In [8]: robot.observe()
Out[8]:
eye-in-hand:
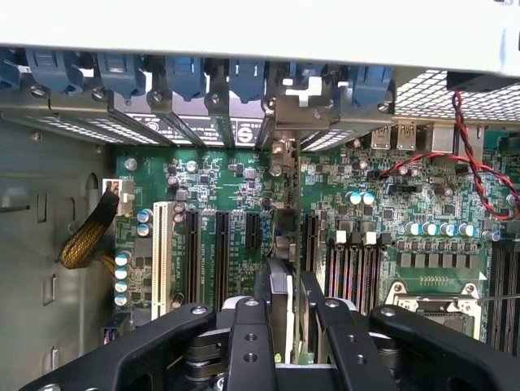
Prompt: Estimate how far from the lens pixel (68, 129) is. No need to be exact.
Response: 15 cm

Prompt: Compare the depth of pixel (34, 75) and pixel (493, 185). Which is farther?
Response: pixel (493, 185)

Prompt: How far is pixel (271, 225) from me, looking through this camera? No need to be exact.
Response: 23 cm

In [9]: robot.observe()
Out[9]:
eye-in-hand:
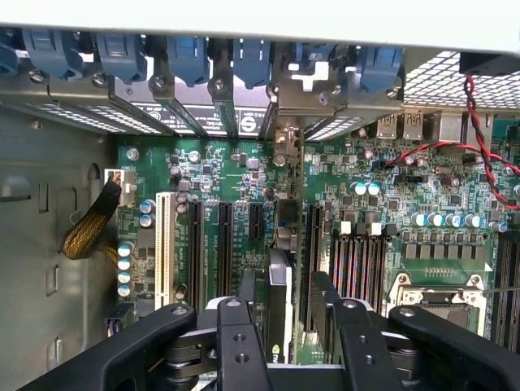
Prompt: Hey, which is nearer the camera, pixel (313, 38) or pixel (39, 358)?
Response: pixel (313, 38)

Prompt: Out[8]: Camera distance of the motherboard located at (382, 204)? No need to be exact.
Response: 23 cm

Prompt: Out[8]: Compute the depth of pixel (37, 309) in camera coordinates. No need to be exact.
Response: 15 cm

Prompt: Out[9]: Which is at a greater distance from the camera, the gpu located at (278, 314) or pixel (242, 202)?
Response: pixel (242, 202)

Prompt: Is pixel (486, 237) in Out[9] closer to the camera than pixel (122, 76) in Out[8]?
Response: no

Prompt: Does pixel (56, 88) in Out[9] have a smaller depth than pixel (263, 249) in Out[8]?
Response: yes

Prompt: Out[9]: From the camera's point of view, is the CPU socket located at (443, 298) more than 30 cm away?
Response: no

